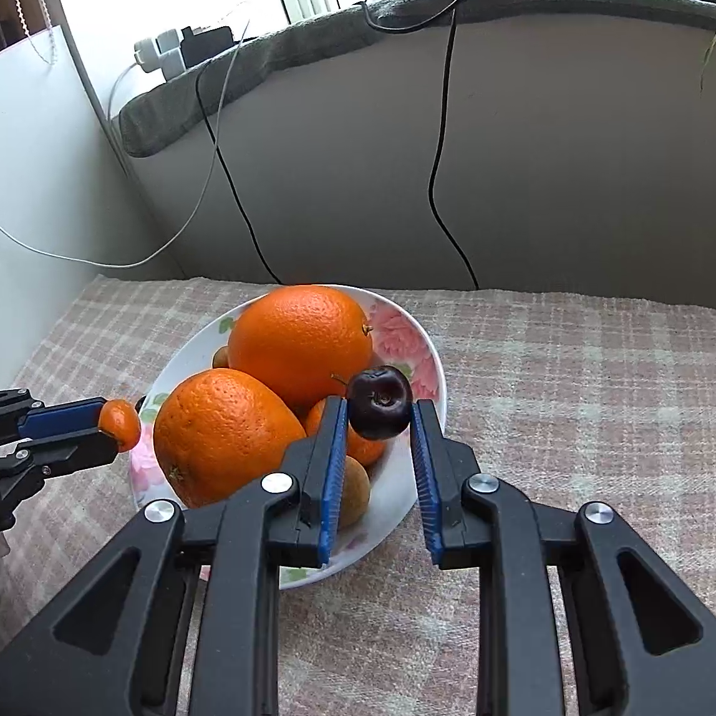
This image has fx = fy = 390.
Can you tell how far the white floral plate is from the camera?
=> 19 centimeters
Set the gripper width for the dark plum: how wide is it?
=> 2 centimeters
Please estimate how far the white floral plate at pixel [403, 345] lies from the dark plum at pixel [379, 396].
=> 8 centimeters
